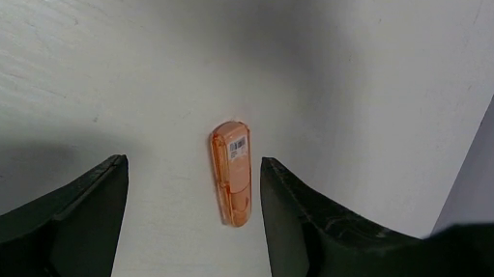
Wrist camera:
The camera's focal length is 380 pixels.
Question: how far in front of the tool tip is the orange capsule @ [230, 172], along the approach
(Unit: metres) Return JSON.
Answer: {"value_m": 0.054}

